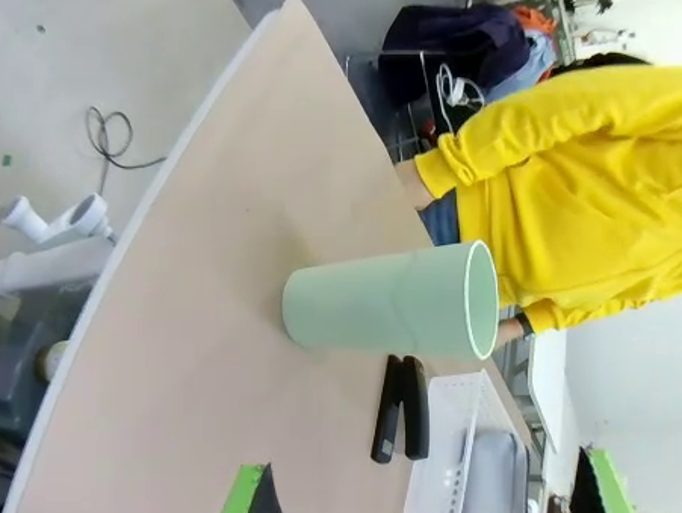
Q1. Along the viewing direction, how far away is point [561, 466]?
1. 2.28 metres 2. 3.78 metres 3. 1.38 metres
A1. 1. 2.28 metres

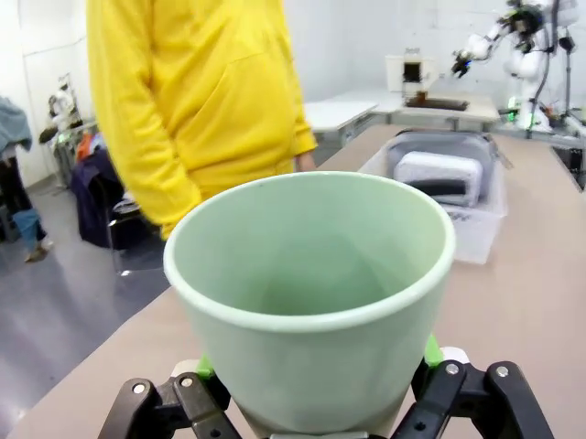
Q2. Along the viewing direction, how far away is point [492, 113]?
1. 1.64 metres 2. 0.93 metres 3. 0.53 metres 4. 0.30 metres
A2. 1. 1.64 metres

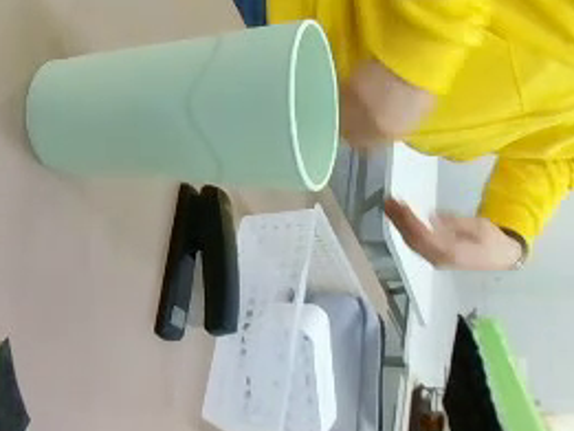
Q3. Along the viewing direction, how far away is point [407, 394]?
1. 1.08 metres 2. 2.22 metres 3. 0.53 metres
A3. 2. 2.22 metres

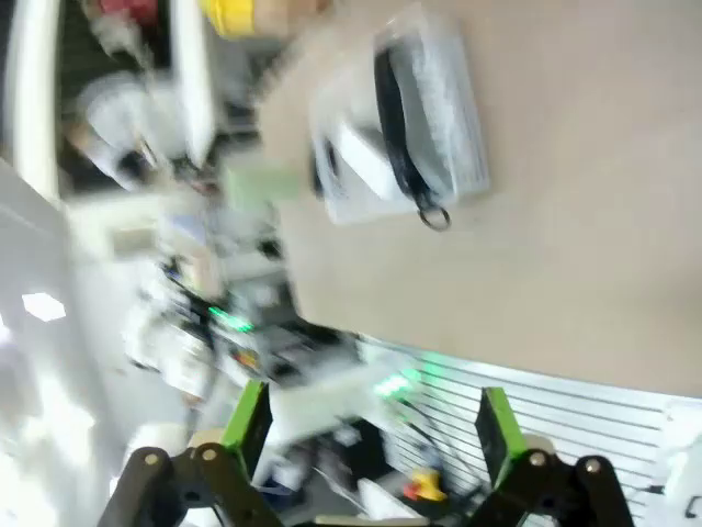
Q4. Along the viewing direction, how far away is point [558, 478]?
1. 0.09 metres 2. 0.16 metres 3. 0.50 metres 4. 0.28 metres
A4. 1. 0.09 metres

